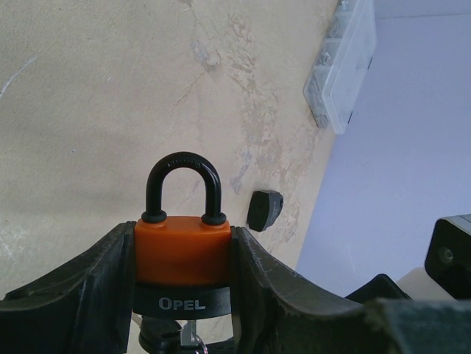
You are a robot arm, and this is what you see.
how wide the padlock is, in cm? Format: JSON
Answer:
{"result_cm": 3.9}
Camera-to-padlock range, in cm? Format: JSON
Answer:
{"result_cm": 12.8}
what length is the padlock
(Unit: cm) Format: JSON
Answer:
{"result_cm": 7.1}
